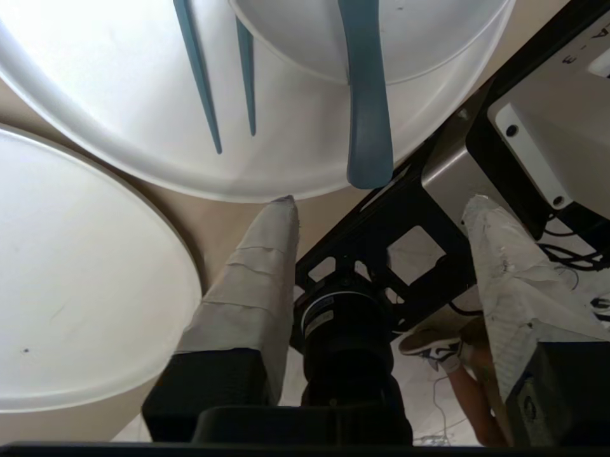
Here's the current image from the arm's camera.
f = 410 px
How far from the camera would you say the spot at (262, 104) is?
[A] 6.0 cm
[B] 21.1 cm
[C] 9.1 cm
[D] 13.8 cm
B
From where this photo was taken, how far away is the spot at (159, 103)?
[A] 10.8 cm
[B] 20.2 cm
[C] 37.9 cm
B
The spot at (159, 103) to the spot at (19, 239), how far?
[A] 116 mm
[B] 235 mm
A
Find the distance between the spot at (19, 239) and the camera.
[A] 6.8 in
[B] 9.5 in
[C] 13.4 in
B
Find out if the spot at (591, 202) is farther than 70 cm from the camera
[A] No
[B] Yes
A
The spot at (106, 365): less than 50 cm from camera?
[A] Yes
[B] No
A
